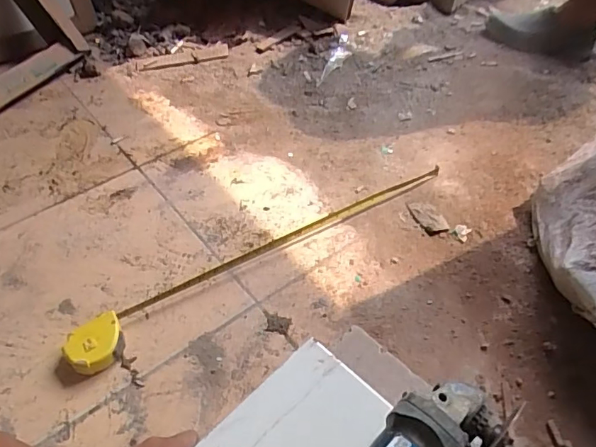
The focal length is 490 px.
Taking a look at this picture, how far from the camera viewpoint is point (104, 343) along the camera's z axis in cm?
65.5

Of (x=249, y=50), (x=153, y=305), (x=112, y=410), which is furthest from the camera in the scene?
(x=249, y=50)

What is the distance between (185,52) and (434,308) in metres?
0.846

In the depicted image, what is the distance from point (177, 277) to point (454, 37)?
3.183ft

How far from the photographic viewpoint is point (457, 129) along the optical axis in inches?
40.80

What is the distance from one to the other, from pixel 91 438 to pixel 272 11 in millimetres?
1081

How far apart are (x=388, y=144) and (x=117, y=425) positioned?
2.323 feet

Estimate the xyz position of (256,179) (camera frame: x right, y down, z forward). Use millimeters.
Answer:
(-80, -84, 931)

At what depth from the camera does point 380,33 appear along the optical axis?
1.267 m

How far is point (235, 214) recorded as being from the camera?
865 millimetres

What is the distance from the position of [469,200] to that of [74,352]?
68.5cm

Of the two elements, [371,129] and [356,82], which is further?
[356,82]

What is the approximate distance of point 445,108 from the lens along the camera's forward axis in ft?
3.554

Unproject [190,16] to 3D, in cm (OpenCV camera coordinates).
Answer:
(-29.7, -57.1, 134.1)

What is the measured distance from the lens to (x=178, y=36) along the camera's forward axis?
121.4 centimetres

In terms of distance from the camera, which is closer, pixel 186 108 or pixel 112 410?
pixel 112 410

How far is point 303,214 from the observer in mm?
875

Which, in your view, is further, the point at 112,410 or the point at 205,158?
the point at 205,158

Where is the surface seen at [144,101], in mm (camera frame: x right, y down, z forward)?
(-347, -274, 1082)

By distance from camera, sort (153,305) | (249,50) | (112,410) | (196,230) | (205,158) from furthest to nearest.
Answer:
1. (249,50)
2. (205,158)
3. (196,230)
4. (153,305)
5. (112,410)

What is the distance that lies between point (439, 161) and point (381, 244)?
232 millimetres

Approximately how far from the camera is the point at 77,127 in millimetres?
1018

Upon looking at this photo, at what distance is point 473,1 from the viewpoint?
1564mm
